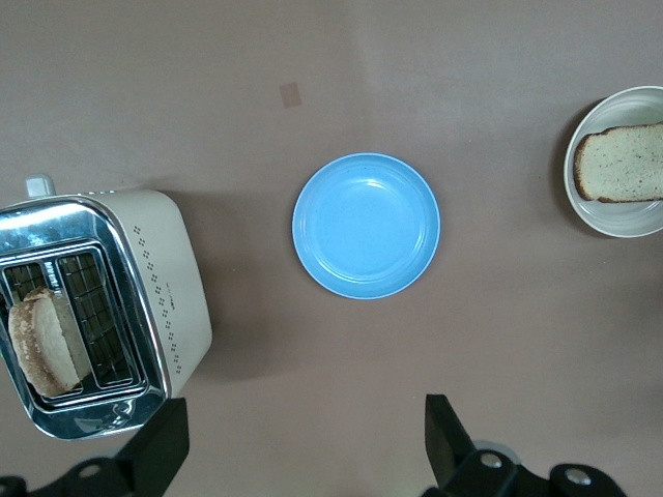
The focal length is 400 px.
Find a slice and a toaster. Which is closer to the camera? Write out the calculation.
Slice: at (617, 161), depth ≈ 53.8 cm
Toaster: at (111, 251), depth ≈ 38.0 cm
Compare the depths: 38.0 < 53.8
Closer to the camera: toaster
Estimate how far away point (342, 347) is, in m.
0.598
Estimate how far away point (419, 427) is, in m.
0.628
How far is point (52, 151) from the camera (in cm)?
53.4
